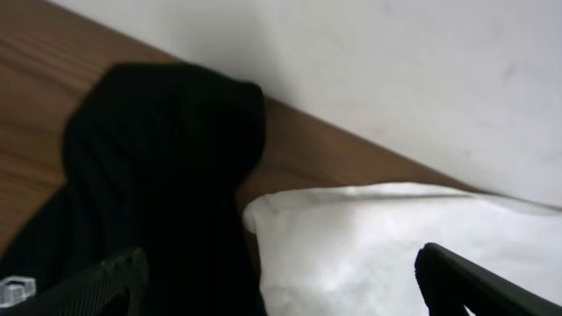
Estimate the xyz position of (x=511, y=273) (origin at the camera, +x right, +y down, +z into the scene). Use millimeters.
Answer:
(244, 123, 301)

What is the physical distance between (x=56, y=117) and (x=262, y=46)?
178 mm

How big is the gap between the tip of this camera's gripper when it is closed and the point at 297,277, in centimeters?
15.3

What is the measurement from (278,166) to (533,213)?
1.037ft

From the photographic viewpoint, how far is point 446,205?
0.313 meters

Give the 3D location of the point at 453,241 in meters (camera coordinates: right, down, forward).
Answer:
(0.178, 0.087, 0.296)

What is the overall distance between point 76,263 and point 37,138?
0.358ft

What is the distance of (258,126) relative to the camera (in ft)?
0.892

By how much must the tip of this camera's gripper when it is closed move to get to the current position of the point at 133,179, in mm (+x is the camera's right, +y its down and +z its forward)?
(-107, -18, 110)

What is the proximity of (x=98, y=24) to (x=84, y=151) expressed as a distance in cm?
15.1

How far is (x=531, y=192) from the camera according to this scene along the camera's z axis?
310 mm

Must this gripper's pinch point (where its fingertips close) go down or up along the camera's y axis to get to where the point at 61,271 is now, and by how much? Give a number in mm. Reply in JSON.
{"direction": "down", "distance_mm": 37}

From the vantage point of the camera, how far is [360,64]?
0.770ft

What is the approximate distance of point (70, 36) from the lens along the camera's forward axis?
0.862 feet

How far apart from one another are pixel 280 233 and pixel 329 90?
0.138 m

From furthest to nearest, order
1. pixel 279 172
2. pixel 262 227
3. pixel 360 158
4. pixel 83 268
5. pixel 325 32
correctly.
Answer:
pixel 360 158 > pixel 279 172 > pixel 262 227 > pixel 325 32 > pixel 83 268

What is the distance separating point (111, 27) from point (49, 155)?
14.3 centimetres

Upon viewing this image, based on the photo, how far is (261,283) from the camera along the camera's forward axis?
0.223 meters

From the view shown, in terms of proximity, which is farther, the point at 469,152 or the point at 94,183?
the point at 469,152

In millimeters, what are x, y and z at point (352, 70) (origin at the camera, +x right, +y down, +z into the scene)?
(59, -75, 242)

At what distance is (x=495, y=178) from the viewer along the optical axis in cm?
30.8

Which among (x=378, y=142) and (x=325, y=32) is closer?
(x=325, y=32)

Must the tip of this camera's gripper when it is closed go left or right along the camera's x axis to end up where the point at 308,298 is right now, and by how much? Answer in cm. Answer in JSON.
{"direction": "right", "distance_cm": 2.2}

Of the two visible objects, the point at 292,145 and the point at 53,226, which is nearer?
the point at 53,226

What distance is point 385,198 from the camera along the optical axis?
0.293 m

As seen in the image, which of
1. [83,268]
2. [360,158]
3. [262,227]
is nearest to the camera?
[83,268]

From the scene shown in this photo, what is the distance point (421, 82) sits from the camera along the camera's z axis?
0.233 meters
